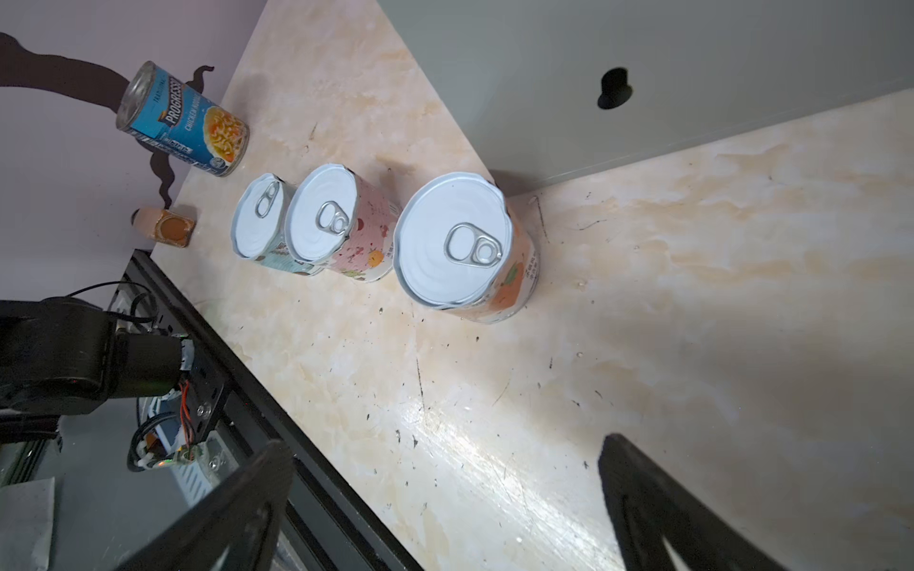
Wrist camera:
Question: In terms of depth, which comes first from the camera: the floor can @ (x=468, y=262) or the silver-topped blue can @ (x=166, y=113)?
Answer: The floor can

